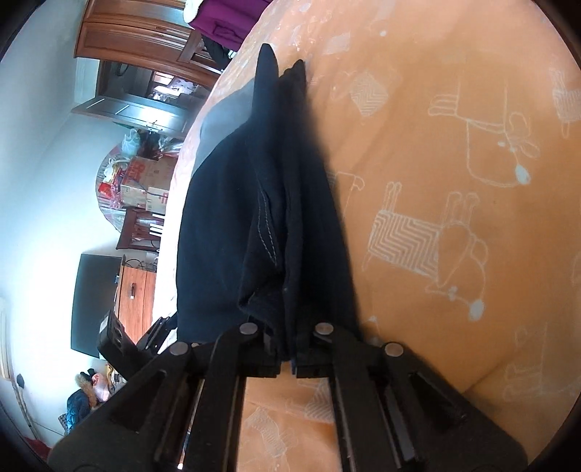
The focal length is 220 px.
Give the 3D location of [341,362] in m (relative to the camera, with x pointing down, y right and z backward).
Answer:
(0.044, 0.019, -0.067)

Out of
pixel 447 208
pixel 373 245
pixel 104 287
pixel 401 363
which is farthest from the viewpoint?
pixel 104 287

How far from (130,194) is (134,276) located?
845 mm

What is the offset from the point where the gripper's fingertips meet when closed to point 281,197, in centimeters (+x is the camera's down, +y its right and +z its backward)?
(-5.9, -0.3, -0.6)

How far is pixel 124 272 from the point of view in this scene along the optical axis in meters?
1.43

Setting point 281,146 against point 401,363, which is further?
point 281,146

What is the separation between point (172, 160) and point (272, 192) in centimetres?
229.3

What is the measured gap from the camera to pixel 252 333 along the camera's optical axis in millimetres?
86

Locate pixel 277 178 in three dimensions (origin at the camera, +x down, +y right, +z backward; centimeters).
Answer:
(-3.6, -0.5, -14.2)

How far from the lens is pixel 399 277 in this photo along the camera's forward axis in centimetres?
10.7

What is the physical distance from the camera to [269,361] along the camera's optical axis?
0.08m

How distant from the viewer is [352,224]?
5.57 inches

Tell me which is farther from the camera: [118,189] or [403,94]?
[118,189]

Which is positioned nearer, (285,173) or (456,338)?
(456,338)

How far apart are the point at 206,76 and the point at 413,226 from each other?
7.500ft

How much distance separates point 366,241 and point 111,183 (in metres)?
2.56

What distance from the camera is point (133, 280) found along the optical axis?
4.700ft

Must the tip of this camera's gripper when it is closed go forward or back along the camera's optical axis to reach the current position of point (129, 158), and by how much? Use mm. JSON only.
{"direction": "forward", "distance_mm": 1768}

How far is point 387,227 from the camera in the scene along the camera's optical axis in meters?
0.12

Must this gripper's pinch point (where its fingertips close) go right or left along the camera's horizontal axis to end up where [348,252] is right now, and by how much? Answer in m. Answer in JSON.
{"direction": "right", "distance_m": 0.039}

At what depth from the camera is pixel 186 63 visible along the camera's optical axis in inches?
58.64

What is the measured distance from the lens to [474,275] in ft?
0.24

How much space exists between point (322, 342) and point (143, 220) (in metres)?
2.37

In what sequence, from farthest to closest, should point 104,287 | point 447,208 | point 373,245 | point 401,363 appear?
point 104,287, point 373,245, point 447,208, point 401,363

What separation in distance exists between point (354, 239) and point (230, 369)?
0.343ft

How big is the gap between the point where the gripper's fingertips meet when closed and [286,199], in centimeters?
5.8

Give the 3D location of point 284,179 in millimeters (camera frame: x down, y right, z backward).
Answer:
(-35, -1, -142)
